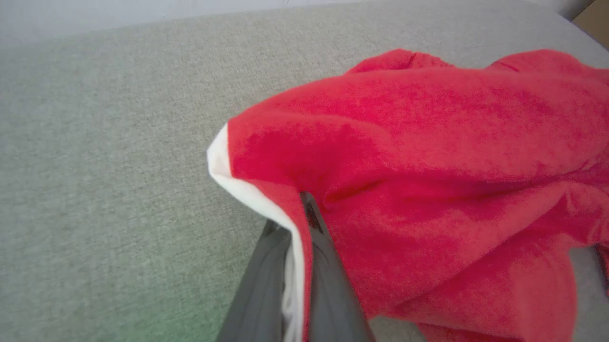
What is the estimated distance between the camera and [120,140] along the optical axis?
12.4 centimetres

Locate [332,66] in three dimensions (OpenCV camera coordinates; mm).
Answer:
(24, -81, 188)

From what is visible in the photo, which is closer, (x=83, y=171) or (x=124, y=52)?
(x=83, y=171)

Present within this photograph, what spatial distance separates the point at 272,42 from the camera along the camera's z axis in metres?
0.196

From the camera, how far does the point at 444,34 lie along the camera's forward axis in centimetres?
24.3

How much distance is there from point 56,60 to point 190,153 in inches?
5.60

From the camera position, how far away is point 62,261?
92 mm

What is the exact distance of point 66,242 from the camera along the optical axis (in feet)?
0.308

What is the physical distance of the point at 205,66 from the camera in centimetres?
17.0

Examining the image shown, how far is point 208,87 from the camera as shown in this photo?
6.25 inches

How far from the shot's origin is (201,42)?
0.186 m

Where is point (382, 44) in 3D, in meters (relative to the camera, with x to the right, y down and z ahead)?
(0.075, -0.115, 0.217)

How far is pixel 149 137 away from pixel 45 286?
80 millimetres

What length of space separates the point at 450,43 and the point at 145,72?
0.280 m

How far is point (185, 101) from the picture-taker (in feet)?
0.489

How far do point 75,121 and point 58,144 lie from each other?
17 mm

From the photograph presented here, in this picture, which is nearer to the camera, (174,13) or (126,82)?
(126,82)

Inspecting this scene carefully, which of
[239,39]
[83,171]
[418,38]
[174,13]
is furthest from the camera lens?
[174,13]

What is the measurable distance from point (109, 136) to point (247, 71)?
0.097 m

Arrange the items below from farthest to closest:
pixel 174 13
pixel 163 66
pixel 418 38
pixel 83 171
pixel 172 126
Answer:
pixel 174 13 → pixel 418 38 → pixel 163 66 → pixel 172 126 → pixel 83 171

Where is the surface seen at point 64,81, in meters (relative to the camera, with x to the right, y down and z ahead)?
(-0.160, -0.058, 0.150)

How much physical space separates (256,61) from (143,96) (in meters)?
0.081

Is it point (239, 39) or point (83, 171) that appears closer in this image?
point (83, 171)
